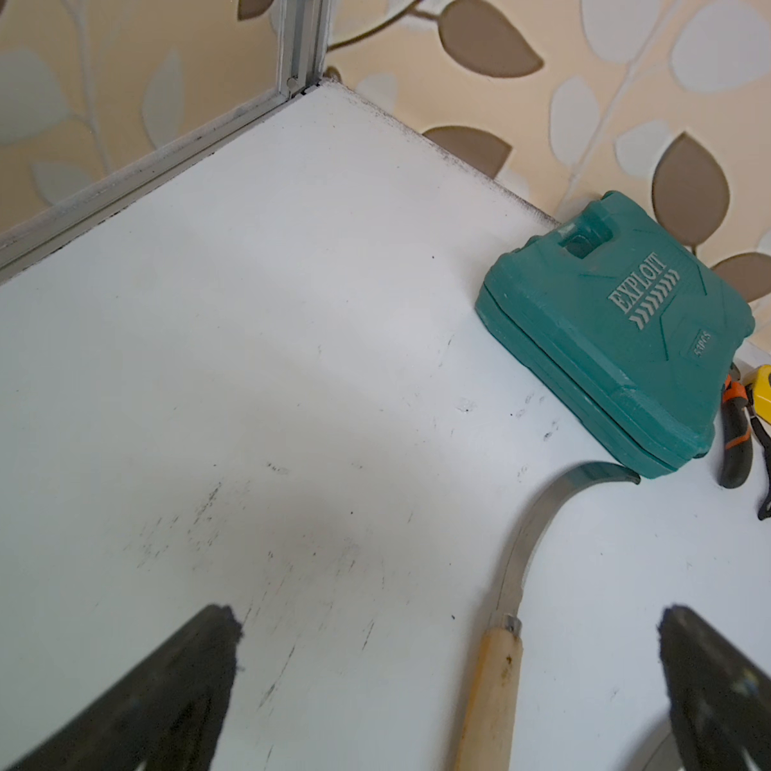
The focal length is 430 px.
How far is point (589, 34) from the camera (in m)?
0.398
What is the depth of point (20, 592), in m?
0.168
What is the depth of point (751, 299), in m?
0.510
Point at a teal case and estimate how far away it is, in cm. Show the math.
Pixel: (611, 311)
Edges: (538, 237), (715, 414)
Apparent span = √((715 - 538)² + (414 - 237)²) = 250 px
Physical span ≈ 17.9 cm
Depth = focal length × physical span / apparent span = 430 × 17.9 / 250 = 30.8 cm
